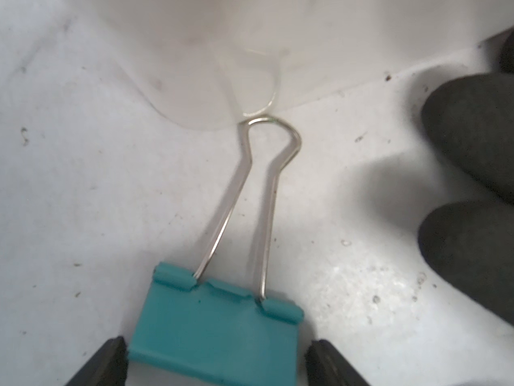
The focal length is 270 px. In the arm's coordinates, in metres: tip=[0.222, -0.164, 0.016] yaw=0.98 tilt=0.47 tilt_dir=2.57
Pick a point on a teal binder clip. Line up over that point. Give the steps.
Teal binder clip: pixel (214, 333)
Where the gripper would land: (221, 354)
Error right in the picture ≈ -0.002 m
Error up in the picture ≈ 0.011 m
Picture right, in the arm's axes = (cos(yaw), sin(yaw)) = (cos(0.98), sin(0.98)) = (0.557, 0.830)
Picture up, in the arm's axes = (-sin(yaw), cos(yaw)) = (-0.830, 0.557)
Move = error right * picture right + error up * picture up = -0.002 * (0.557, 0.830) + 0.011 * (-0.830, 0.557) = (-0.010, 0.004) m
Target = tip + move = (0.222, -0.164) + (-0.010, 0.004) = (0.212, -0.160) m
Length of the move = sqrt((-0.010)^2 + 0.004^2) = 0.011 m
Lined up before the move (within 0.02 m)? 0.011 < 0.02, so yes
